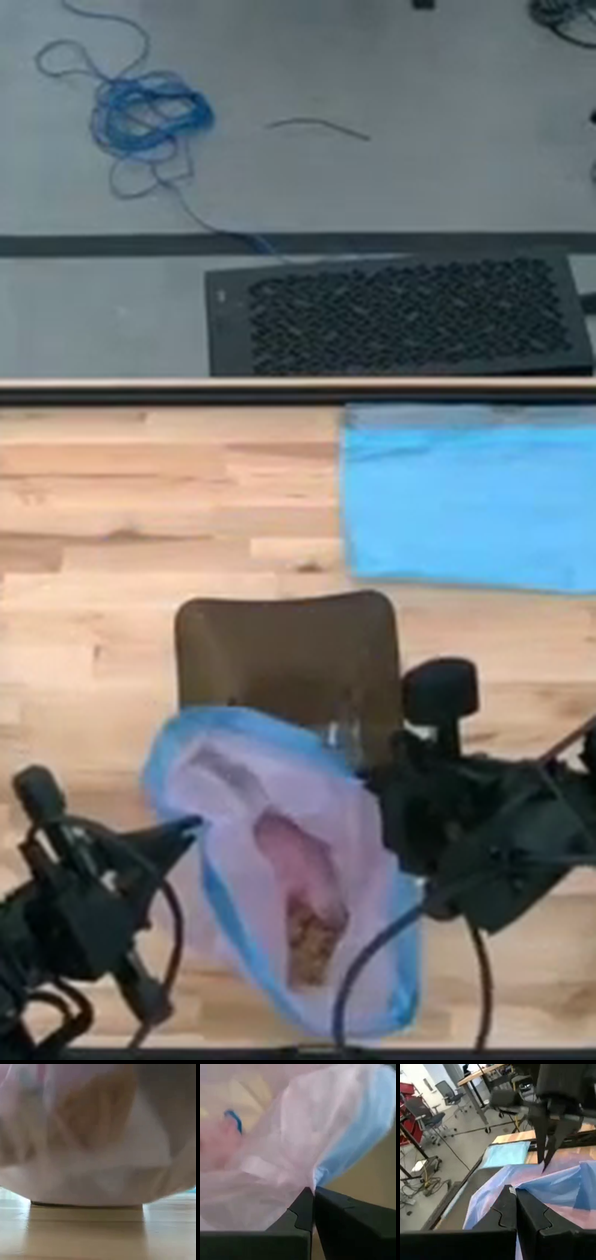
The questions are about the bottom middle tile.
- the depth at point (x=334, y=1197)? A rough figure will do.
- roughly 8 cm
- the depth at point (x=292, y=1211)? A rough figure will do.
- roughly 7 cm
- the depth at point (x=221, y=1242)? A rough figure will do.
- roughly 4 cm
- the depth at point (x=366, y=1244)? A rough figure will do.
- roughly 3 cm
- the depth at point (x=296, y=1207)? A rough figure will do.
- roughly 8 cm
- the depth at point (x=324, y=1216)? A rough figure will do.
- roughly 7 cm
